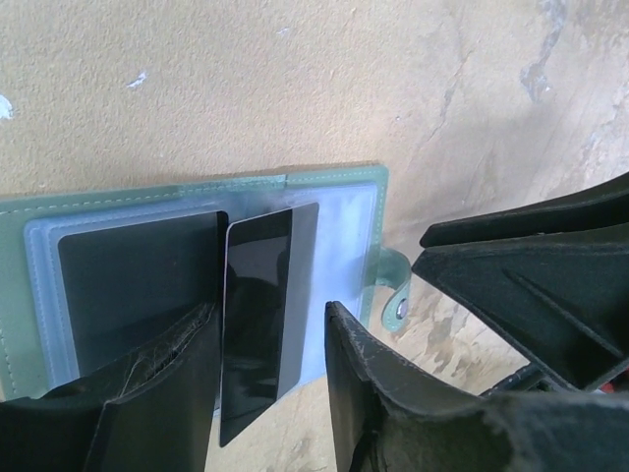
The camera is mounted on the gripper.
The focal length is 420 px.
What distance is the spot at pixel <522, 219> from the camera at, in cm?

I'd estimate 18.8 cm.

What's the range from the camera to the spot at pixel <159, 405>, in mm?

I'd say 75 mm.

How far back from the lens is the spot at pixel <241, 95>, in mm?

I'd say 146 mm.

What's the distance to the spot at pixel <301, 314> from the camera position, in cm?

About 19.0 cm.

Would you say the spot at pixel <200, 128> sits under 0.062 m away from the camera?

No

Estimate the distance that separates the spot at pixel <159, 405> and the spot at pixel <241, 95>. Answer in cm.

Close to 10.7 cm.

